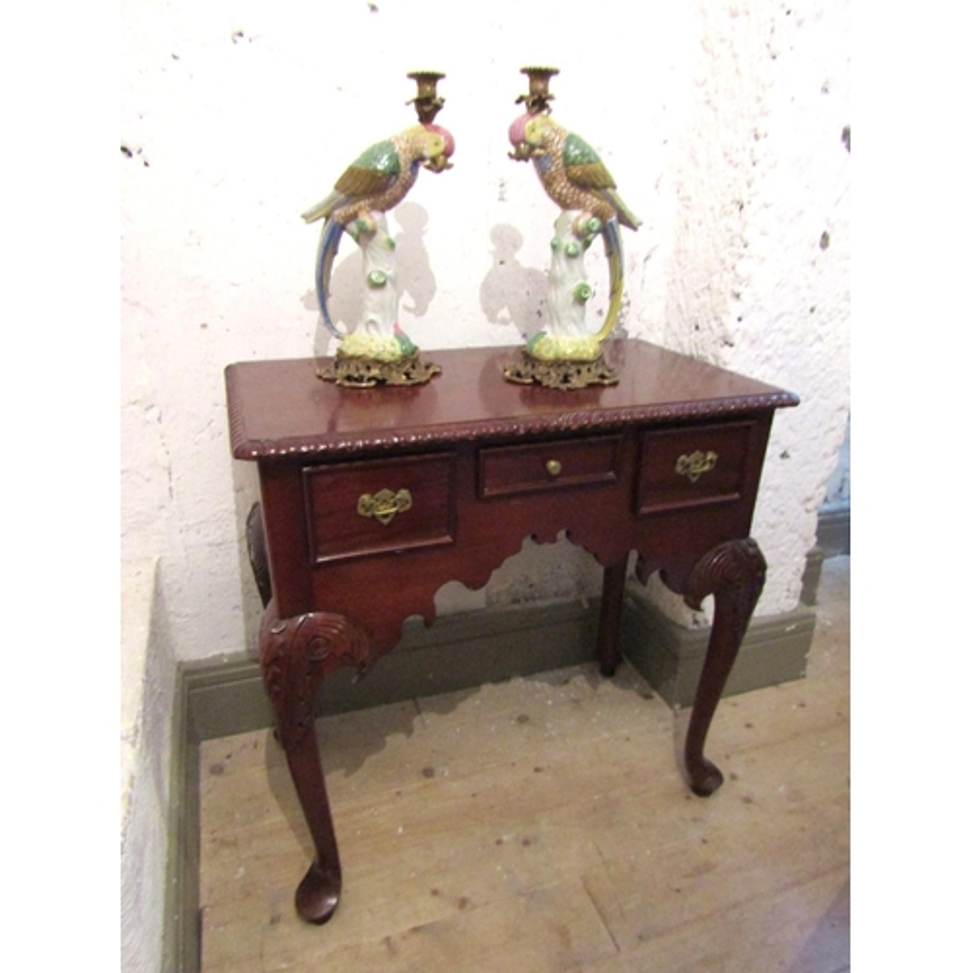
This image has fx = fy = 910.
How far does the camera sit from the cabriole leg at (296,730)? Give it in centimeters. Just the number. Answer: 124.6
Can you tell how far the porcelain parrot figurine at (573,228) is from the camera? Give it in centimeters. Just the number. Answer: 130.8
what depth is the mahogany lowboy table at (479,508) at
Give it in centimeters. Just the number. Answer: 122.5
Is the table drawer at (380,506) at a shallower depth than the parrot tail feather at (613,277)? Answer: Yes.
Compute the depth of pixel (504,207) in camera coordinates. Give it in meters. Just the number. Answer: 1.528
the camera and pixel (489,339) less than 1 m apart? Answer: No.
